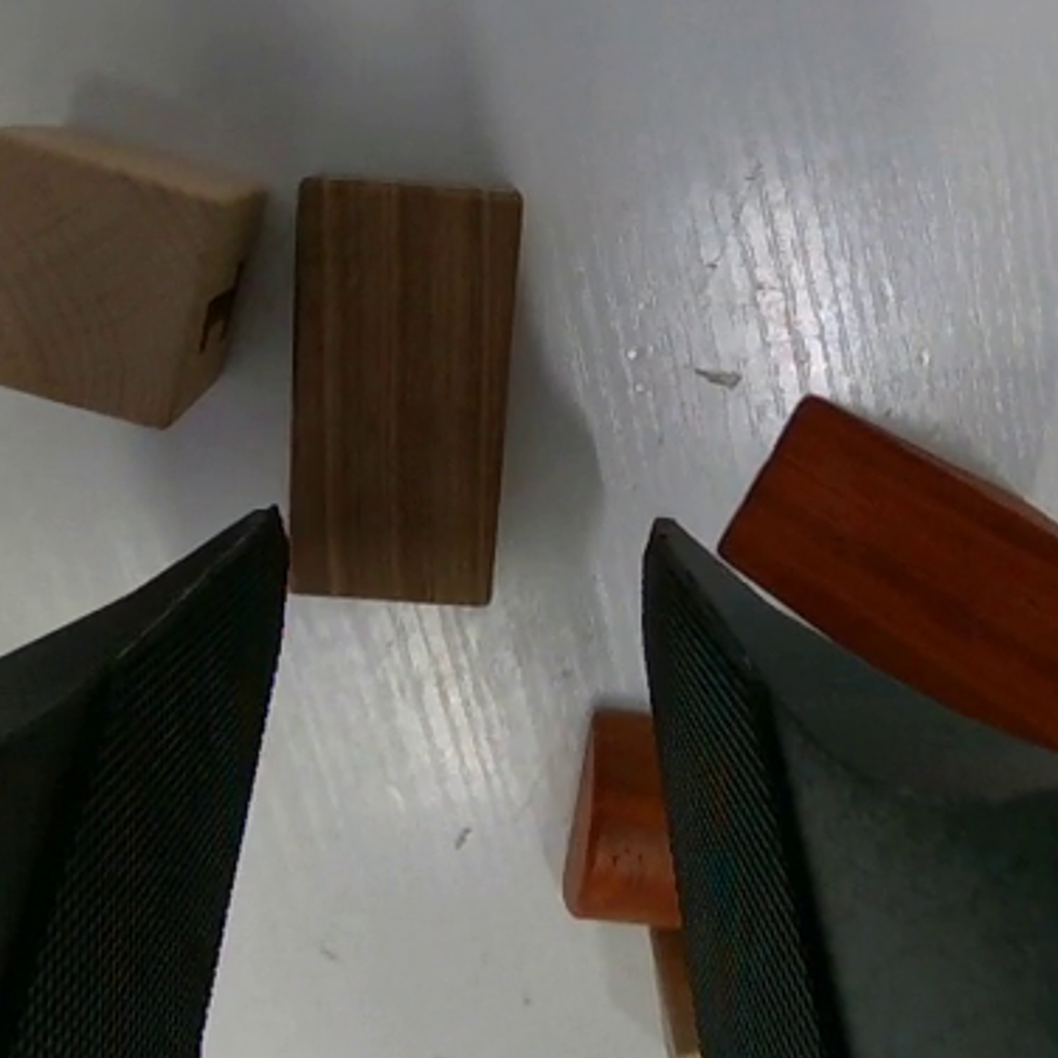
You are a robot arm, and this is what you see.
Q: What width must the gripper clear to close on the dark brown block at (403,268)?
A: 1 inch.
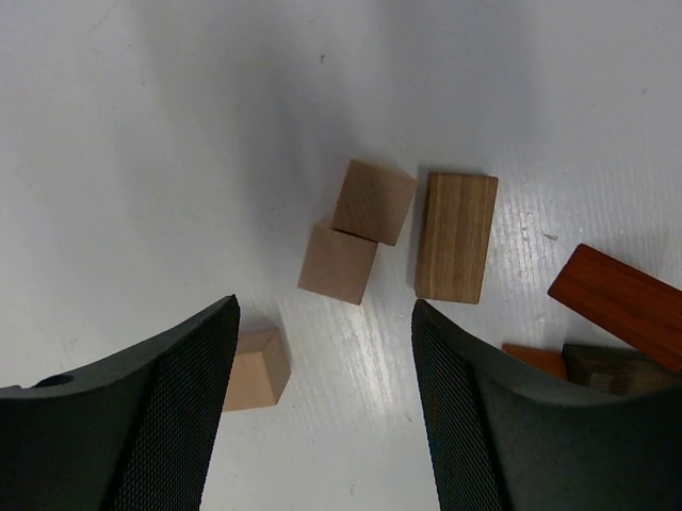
Q: What width must the gripper clear to close on the plain tan cube at (375,197)?
A: 1 inch.
